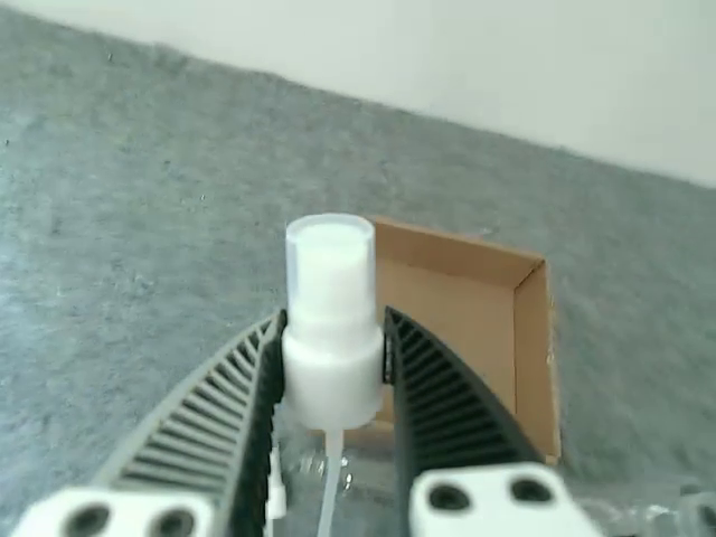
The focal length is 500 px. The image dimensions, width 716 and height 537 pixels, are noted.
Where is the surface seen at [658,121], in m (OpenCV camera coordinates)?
(0.308, -0.154, 0.516)

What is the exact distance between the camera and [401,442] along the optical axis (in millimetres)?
92

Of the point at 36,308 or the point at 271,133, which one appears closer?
the point at 36,308

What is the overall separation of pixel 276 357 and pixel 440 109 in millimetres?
480

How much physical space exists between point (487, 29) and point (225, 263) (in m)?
0.306

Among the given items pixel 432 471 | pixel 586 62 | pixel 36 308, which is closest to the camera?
pixel 432 471

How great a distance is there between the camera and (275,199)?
43.7cm

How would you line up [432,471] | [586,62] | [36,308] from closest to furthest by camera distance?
[432,471] < [36,308] < [586,62]

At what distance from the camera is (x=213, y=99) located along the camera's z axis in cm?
47.3

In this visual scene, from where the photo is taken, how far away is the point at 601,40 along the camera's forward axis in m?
0.439

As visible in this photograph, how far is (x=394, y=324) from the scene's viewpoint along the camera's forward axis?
0.129 metres

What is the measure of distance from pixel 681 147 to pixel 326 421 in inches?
22.82

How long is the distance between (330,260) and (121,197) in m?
0.343

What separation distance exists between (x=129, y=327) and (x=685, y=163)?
602 millimetres

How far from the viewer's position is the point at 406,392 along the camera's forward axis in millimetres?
104

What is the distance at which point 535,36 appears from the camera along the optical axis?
44.5 centimetres

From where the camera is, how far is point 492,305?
43.4 centimetres

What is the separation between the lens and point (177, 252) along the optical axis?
0.386 metres

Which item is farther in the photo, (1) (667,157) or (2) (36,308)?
(1) (667,157)

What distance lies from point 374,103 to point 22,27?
0.341 meters

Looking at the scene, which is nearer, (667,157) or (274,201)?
(274,201)

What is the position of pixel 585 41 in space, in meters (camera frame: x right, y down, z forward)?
(0.200, -0.201, 0.442)

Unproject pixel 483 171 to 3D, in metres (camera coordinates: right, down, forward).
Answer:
(0.134, -0.106, 0.530)
